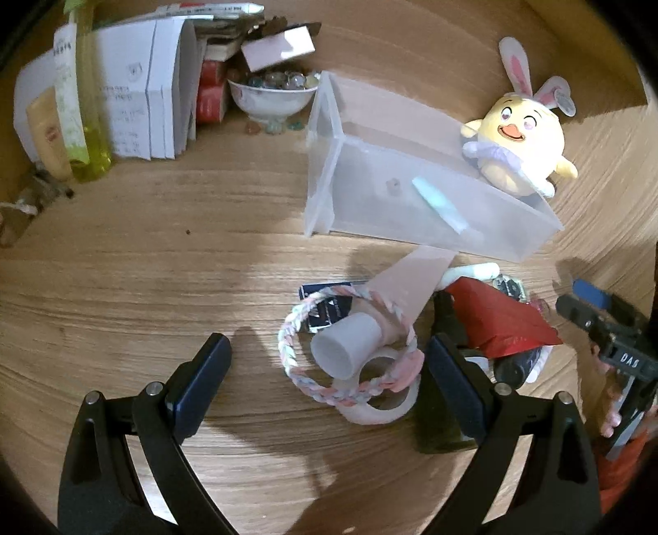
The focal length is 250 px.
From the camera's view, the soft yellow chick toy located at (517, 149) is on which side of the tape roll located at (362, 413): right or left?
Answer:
right
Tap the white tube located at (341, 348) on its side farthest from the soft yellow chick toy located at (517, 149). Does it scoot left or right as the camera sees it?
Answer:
right
